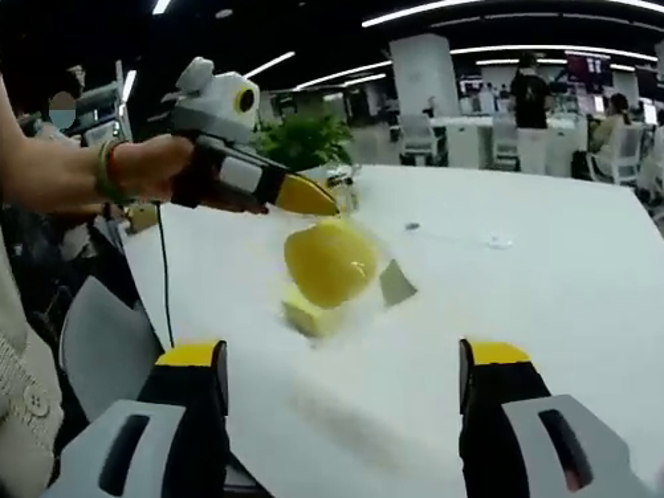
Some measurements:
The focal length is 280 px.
What's the camera's distance to the white table seen at (553, 305)?
Options: 186.3 centimeters | 33.0 centimeters | 104.7 centimeters | 58.8 centimeters
-> 33.0 centimeters
Figure out whether the yellow round sample seen at (328, 262) or the yellow block seen at (312, 314) is nearer the camera.
Options: the yellow round sample | the yellow block
-> the yellow round sample
Between the surface at (526, 184) and the yellow block seen at (312, 314), how far is it?
Options: 159.3 centimeters | 296.6 centimeters | 85.5 centimeters
-> 85.5 centimeters
The surface at (573, 207) — depth?
Options: 186.6 centimeters | 84.3 centimeters | 125.4 centimeters | 56.7 centimeters
-> 56.7 centimeters
Estimate depth: the surface at (561, 273).
Options: 61.0 centimeters | 38.1 centimeters
-> 38.1 centimeters
Need the camera-distance difference: the surface at (440, 411) minus the surface at (220, 164).
Options: 5.4 centimeters | 10.3 centimeters | 19.7 centimeters | 2.8 centimeters
-> 5.4 centimeters
